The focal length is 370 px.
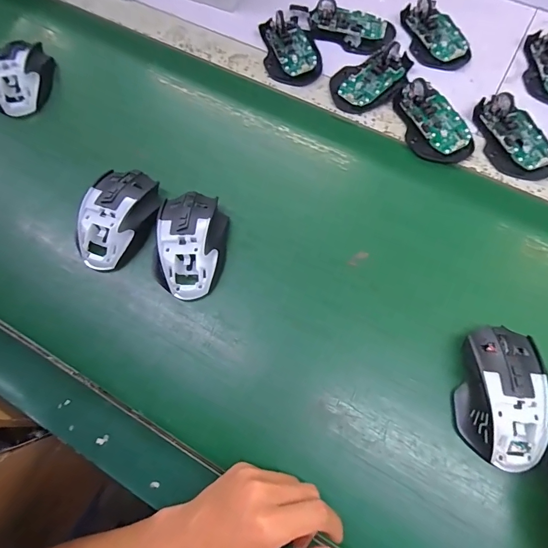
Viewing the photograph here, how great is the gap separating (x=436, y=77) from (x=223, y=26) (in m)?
0.30

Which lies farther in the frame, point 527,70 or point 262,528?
point 527,70

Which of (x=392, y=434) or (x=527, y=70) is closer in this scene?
(x=392, y=434)

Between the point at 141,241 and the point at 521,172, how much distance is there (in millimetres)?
430

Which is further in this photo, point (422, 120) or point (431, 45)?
point (431, 45)

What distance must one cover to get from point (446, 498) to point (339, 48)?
0.53m

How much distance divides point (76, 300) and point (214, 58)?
1.185 feet

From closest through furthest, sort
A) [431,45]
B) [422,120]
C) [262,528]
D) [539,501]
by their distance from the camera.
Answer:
1. [262,528]
2. [539,501]
3. [422,120]
4. [431,45]

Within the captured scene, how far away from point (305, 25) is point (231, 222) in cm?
30.8

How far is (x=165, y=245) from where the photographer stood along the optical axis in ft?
1.20

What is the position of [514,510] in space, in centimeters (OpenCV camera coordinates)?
(20.0, 19.7, 30.6)

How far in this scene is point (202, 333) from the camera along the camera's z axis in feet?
1.21

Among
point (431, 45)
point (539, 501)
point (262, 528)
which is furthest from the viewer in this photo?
point (431, 45)

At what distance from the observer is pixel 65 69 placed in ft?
1.68

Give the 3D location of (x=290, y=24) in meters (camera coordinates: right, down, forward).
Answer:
(0.022, -0.335, 0.493)

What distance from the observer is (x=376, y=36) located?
0.49 metres

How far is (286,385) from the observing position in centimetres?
46.2

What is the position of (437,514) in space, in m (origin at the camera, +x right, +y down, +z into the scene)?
(0.138, 0.203, 0.310)

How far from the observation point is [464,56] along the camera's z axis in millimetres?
478

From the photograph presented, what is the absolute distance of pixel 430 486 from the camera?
31.5 centimetres

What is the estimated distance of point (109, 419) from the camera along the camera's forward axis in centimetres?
34.0

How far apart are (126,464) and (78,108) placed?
509 mm

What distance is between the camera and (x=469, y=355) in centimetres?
33.1
